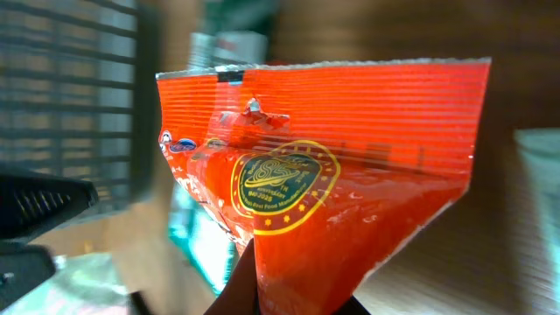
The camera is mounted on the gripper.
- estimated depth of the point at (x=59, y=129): 36 centimeters
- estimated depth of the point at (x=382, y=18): 16 centimeters
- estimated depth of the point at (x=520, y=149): 11 centimeters
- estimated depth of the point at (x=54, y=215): 17 centimeters
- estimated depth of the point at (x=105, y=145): 40 centimeters
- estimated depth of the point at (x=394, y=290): 16 centimeters
